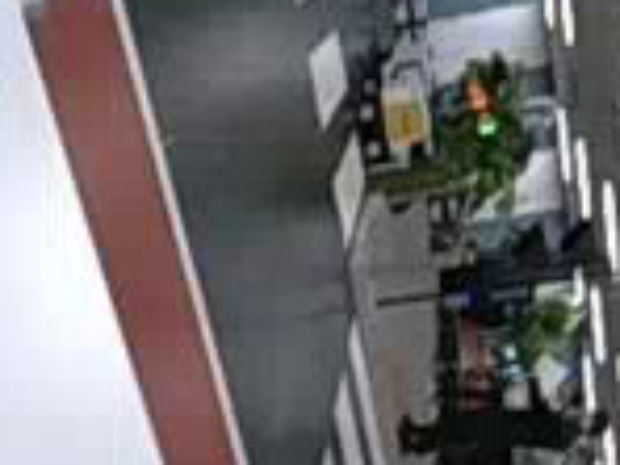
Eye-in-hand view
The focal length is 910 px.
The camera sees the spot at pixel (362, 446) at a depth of 625.4 centimeters.
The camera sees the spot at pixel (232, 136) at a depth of 428.8 centimeters.
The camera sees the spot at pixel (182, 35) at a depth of 376.1 centimeters.
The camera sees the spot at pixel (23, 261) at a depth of 50.5 centimeters.
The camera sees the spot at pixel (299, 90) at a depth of 622.7 centimeters.
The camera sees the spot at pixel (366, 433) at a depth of 659.1 centimeters.
